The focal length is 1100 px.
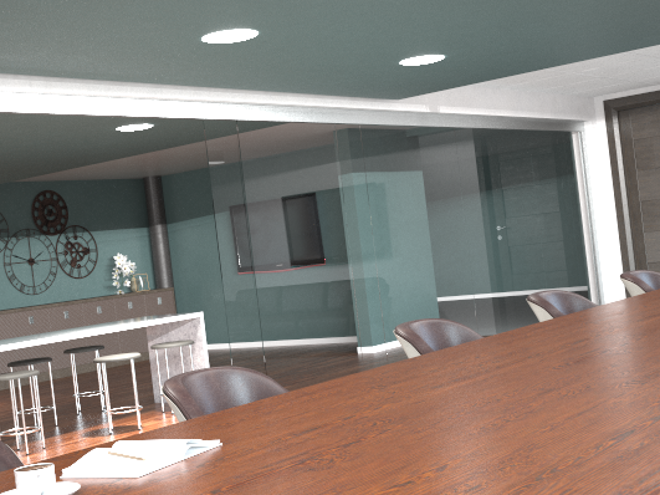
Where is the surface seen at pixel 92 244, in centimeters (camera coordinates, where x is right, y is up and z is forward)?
(-284, 4, 1310)

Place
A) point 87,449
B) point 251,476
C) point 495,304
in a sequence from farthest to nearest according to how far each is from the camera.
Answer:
point 495,304
point 87,449
point 251,476

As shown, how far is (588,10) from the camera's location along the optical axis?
5202 millimetres

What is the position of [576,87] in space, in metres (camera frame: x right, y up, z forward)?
(2.11, 1.37, 9.55)

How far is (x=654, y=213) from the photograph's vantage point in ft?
33.7

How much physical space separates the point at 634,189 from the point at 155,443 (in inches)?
349

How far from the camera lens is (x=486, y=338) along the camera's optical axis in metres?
3.73

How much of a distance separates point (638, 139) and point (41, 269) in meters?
6.62

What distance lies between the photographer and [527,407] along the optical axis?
2235 millimetres

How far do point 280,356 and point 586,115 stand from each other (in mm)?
4960

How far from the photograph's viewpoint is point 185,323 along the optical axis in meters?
8.57

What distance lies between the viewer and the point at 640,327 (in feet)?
11.6

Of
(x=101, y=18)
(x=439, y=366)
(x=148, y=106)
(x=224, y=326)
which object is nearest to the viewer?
(x=439, y=366)

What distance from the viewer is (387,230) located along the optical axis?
299 inches

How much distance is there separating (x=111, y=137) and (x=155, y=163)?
4355 millimetres

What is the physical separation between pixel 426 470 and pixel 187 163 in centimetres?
1106

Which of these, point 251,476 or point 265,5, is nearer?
point 251,476

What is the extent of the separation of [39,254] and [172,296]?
183cm

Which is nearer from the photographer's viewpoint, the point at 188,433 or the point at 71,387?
the point at 188,433

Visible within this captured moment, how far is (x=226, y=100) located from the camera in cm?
625

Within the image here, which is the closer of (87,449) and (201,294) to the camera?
(87,449)

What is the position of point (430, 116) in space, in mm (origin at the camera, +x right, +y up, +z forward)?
(742, 968, 8183)

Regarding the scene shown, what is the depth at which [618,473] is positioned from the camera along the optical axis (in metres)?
1.58
